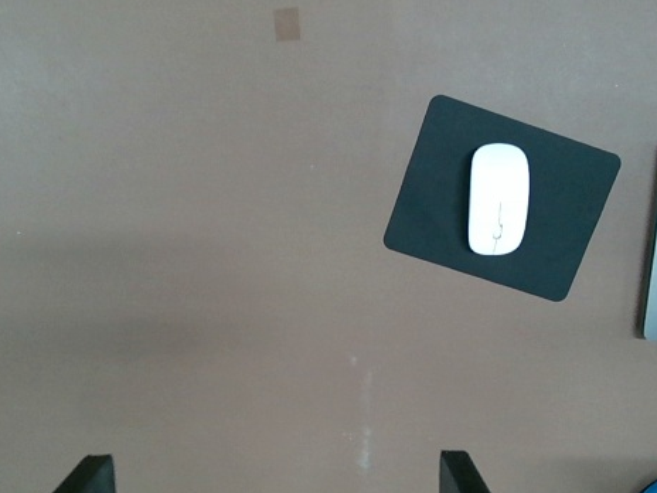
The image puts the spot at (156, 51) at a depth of 53.7 cm.
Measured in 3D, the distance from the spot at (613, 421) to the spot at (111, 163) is 61.6 cm.
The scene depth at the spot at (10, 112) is 54.3 cm.
